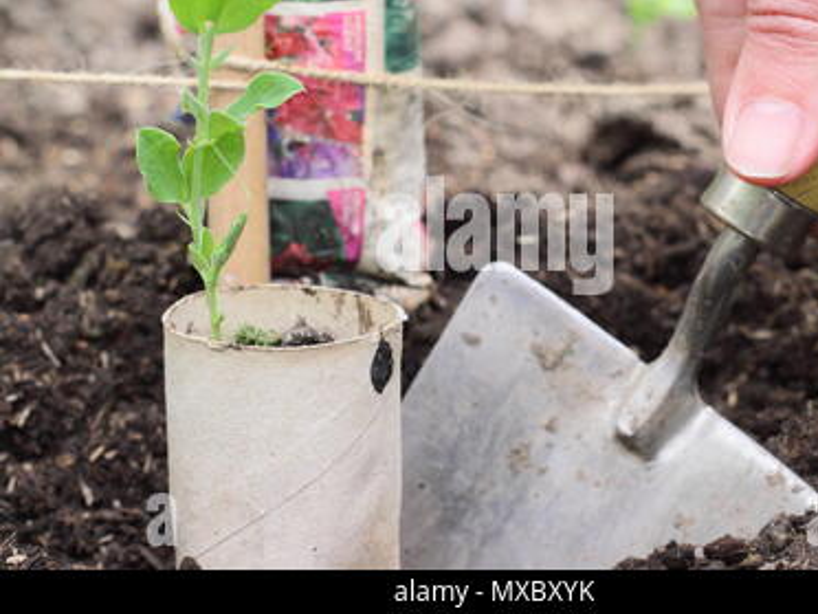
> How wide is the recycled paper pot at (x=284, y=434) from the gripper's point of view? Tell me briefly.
About 0.044 m across.
